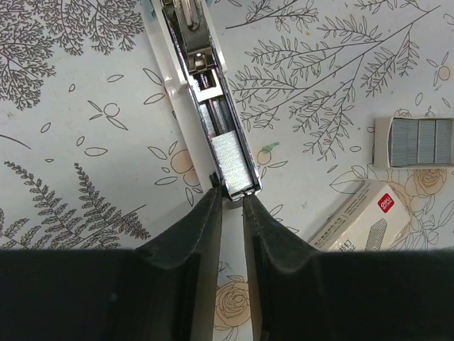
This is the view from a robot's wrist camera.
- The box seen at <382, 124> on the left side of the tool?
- no
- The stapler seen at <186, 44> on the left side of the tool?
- yes
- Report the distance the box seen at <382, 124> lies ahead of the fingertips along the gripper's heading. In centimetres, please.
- about 4.7 centimetres
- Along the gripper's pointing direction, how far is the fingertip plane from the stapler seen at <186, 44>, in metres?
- about 0.029 metres
